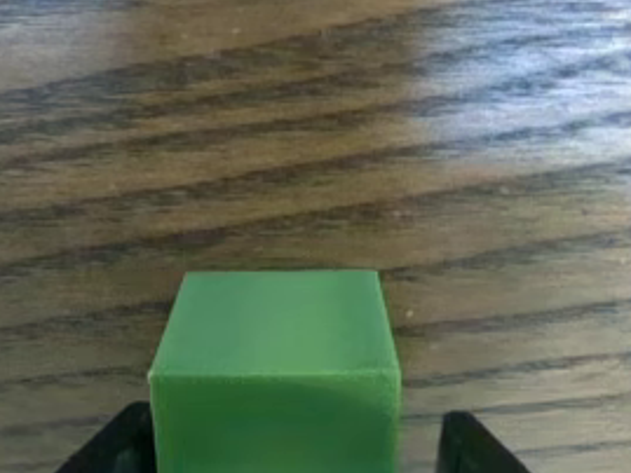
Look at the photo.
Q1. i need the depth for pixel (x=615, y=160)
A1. 0.100m.

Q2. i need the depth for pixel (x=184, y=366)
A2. 0.080m.

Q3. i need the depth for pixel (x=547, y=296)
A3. 0.106m.

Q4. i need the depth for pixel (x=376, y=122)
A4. 0.097m.

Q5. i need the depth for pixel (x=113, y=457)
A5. 0.079m.

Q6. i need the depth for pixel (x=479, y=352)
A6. 0.109m.

